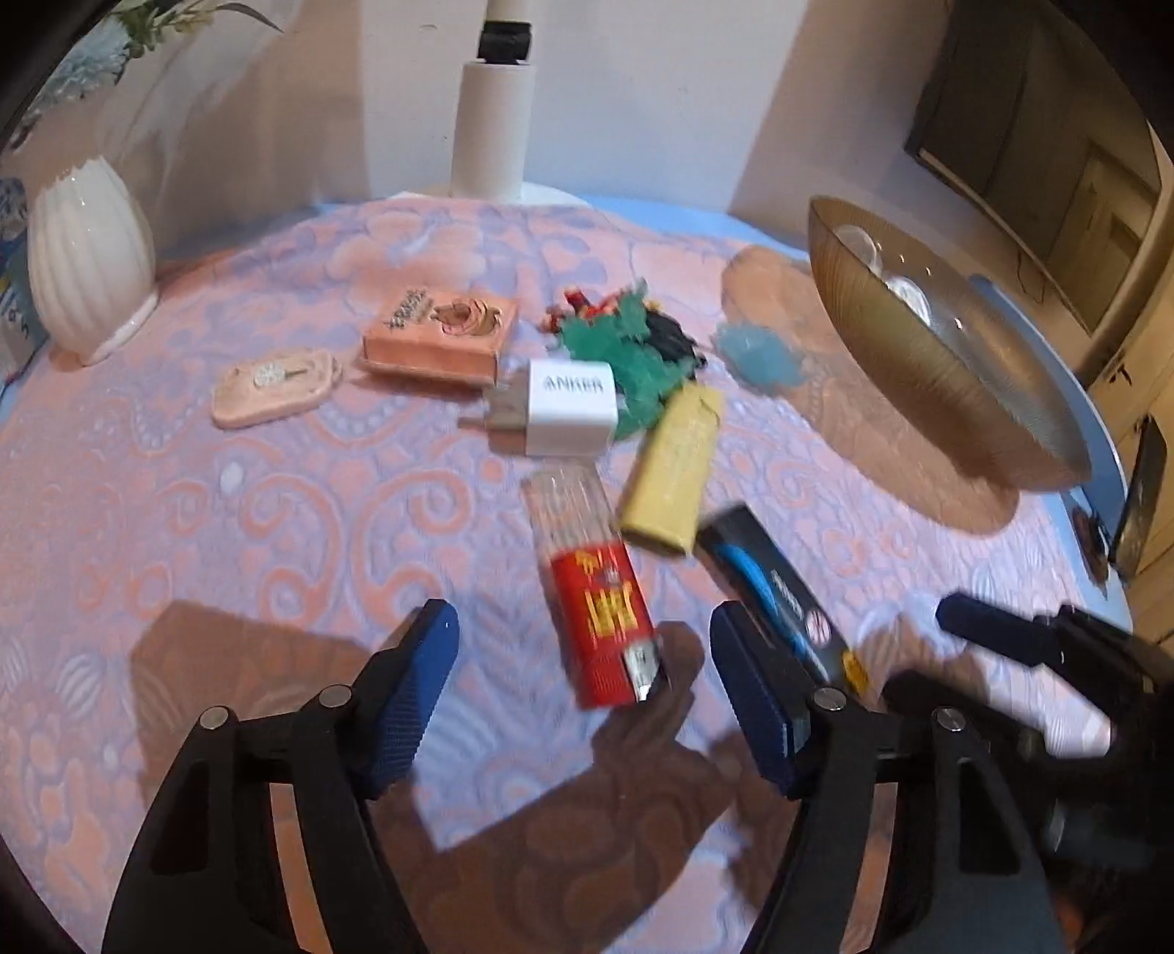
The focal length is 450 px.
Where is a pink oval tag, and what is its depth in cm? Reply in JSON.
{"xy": [276, 386], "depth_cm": 14.1}
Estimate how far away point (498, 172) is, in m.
0.229
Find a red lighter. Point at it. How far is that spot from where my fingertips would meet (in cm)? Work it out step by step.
Where the fingertips would meet: at (581, 607), depth ≈ 13.1 cm
Red lighter: at (599, 595), depth ≈ 11.9 cm
Ahead = object depth - fingertip depth = 11.9 - 13.1 = -1.2 cm
Right of the fingertips ≈ 0.5 cm
Down from the fingertips ≈ -0.6 cm
Total distance = √(ahead² + right² + down²) = √((-1.2)² + 0.5² + (-0.6)²) = 1.4 cm
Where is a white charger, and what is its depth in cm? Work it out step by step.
Pixel: (569, 408)
Edges: (542, 457), (549, 357)
Span in the image = √((549 - 542)² + (457 - 357)²) = 100 px
Real span ≈ 3.3 cm
Distance = focal length · real span / span in the image = 450 · 3.3 / 100 = 14.8 cm
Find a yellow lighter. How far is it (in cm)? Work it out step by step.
Pixel: (672, 470)
Edges: (637, 457), (710, 475)
Span in the image = √((710 - 637)² + (475 - 457)²) = 75 px
Real span ≈ 2.6 cm
Distance = focal length · real span / span in the image = 450 · 2.6 / 75 = 15.6 cm
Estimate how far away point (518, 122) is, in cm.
20.5
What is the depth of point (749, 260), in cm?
26.8
